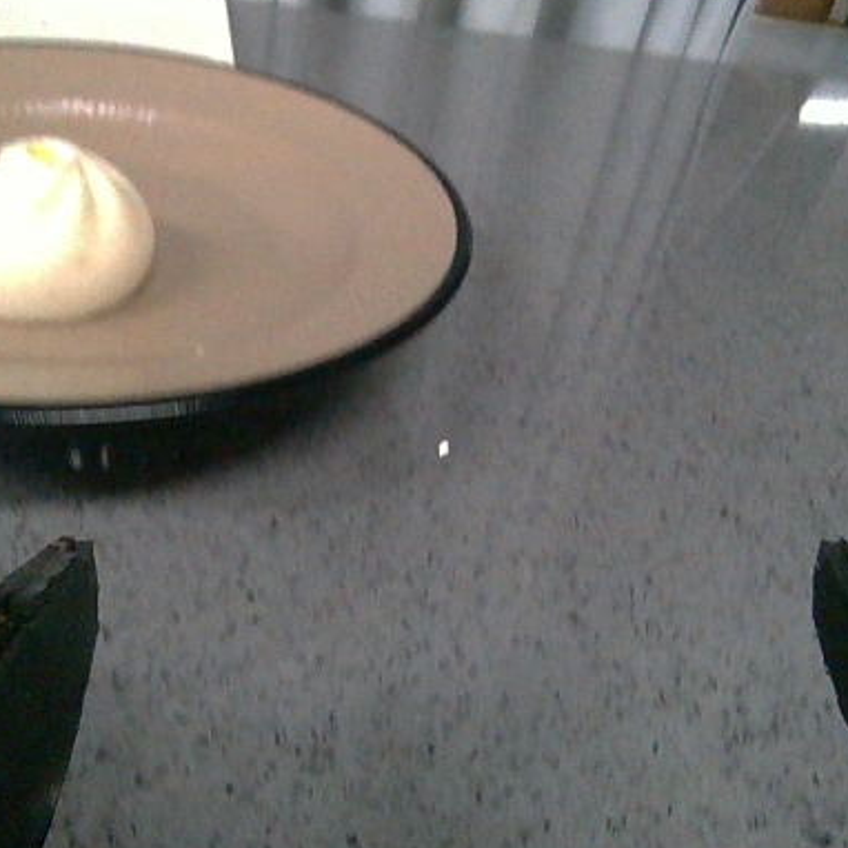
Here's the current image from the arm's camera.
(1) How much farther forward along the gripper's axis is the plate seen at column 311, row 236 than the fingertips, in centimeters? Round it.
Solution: About 20 cm along the axis.
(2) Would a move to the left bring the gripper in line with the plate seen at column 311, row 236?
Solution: Yes
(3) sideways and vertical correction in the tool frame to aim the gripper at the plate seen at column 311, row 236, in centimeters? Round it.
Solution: Move the gripper 3 cm to the left and 4 cm down.
